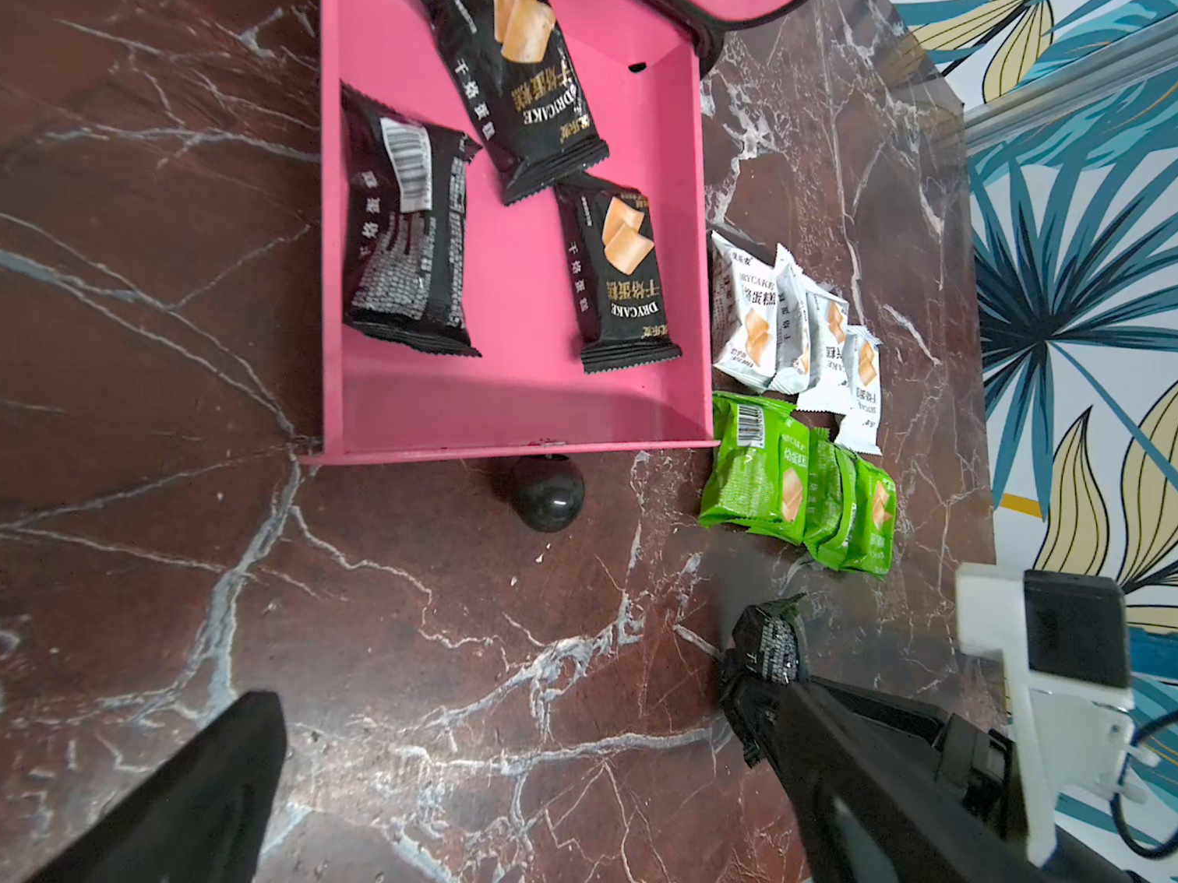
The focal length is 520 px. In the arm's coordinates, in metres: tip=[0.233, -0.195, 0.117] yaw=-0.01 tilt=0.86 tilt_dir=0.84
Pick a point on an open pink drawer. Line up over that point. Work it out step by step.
Open pink drawer: pixel (513, 401)
Where the gripper would land: (342, 608)
Gap right in the image ≈ 0.062 m
Gap up in the image ≈ 0.071 m
Image right, in the arm's axes = (cos(yaw), sin(yaw)) = (cos(-0.01), sin(-0.01)) = (1.000, -0.010)
Image up, in the arm's axes = (-sin(yaw), cos(yaw)) = (0.010, 1.000)
Move = gap right · image right + gap up · image up = 0.062 · (1.000, -0.010) + 0.071 · (0.010, 1.000) = (0.063, 0.070) m
Goal = tip + move = (0.233, -0.195) + (0.063, 0.070) = (0.296, -0.125) m
Length of the move = √(0.063² + 0.070²) = 0.094 m
Lined up to begin with (within 0.02 m)? 0.094 ≥ 0.02, so no
